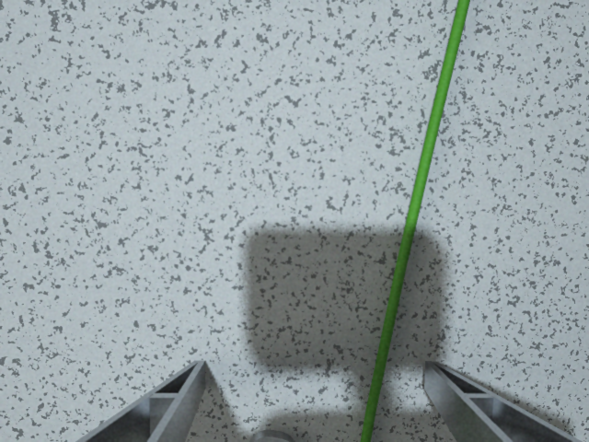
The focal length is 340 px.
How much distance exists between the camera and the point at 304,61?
4.41 inches

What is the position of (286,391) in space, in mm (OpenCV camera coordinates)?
(-3, 62, 123)

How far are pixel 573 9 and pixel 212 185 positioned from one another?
137 mm

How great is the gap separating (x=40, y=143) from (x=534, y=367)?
19.1 centimetres

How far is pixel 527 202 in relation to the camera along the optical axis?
12.1 cm

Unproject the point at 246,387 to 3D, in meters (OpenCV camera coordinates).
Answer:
(-0.017, 0.060, 0.122)

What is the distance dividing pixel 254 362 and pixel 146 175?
0.075m

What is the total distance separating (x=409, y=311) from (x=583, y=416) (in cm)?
8.2

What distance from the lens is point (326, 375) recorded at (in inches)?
4.85

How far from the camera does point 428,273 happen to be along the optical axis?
12.2 cm

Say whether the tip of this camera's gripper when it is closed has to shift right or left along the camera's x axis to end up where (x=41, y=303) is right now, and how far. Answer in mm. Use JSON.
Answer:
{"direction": "left", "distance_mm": 93}

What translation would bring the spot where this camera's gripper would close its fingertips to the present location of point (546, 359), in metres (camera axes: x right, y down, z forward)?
(0.087, -0.003, 0.006)

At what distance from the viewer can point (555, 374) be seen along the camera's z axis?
128 mm

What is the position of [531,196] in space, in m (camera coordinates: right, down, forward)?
(0.084, -0.009, 0.121)

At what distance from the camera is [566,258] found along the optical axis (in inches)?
4.88

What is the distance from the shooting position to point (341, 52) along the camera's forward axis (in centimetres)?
11.2

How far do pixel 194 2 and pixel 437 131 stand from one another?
8.9cm

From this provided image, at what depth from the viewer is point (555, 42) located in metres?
0.116

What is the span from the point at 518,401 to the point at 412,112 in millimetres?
115

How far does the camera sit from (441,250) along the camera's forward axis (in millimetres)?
121
